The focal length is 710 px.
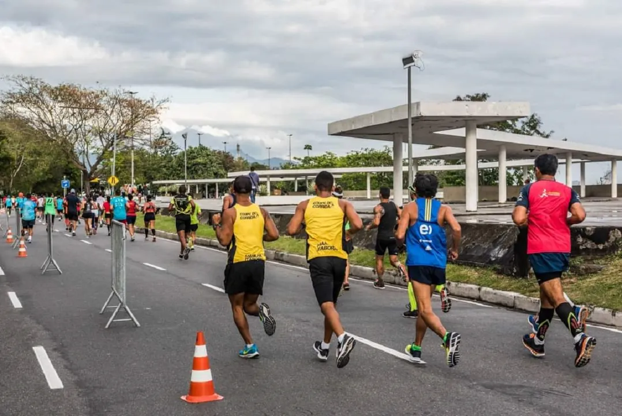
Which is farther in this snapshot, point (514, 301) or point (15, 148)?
point (15, 148)

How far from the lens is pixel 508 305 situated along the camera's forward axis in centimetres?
1120

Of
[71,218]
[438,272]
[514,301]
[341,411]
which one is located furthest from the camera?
[71,218]

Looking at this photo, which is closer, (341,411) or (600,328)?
(341,411)

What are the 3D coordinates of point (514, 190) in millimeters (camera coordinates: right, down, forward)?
(17970, -1555, 62875)

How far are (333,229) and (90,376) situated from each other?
265 centimetres

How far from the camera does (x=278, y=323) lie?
364 inches

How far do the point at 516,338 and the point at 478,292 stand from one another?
366cm

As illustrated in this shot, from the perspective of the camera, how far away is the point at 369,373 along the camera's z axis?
21.7 ft

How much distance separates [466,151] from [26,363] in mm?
28193

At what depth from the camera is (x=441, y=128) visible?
3619 centimetres

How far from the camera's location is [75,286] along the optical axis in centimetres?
1299

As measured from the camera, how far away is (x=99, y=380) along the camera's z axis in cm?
641

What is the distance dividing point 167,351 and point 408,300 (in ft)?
16.4

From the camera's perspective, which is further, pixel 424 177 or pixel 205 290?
pixel 205 290

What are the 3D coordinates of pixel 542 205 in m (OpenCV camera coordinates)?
(2.32, -0.03, 7.15)

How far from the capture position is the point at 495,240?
1363 cm

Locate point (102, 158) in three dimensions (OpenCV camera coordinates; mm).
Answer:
(-16241, -3852, 55562)

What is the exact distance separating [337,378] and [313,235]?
140cm

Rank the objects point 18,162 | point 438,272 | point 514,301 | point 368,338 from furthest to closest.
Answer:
1. point 18,162
2. point 514,301
3. point 368,338
4. point 438,272

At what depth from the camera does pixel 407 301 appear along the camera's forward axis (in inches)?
450

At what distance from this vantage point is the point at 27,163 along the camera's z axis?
7794 cm

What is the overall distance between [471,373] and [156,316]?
4.85m
